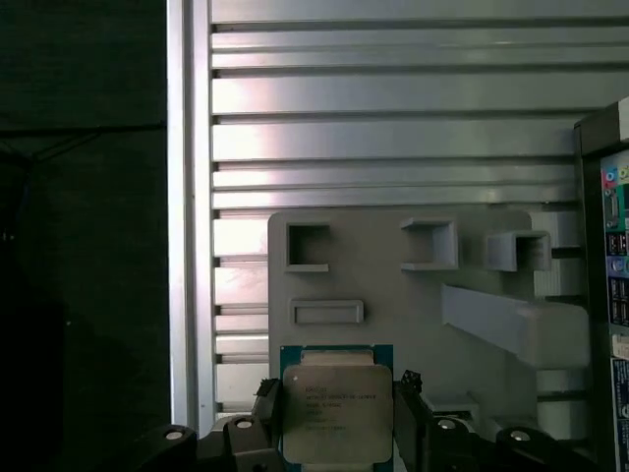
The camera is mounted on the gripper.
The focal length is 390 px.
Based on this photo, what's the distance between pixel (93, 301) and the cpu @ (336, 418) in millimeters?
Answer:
1198 mm.
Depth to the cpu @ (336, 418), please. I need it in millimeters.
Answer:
150 mm.
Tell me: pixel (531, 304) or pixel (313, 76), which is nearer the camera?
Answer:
Pixel (531, 304).
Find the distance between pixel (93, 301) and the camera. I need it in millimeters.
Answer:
1145 mm.
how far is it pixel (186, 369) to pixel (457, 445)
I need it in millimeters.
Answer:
265 mm.
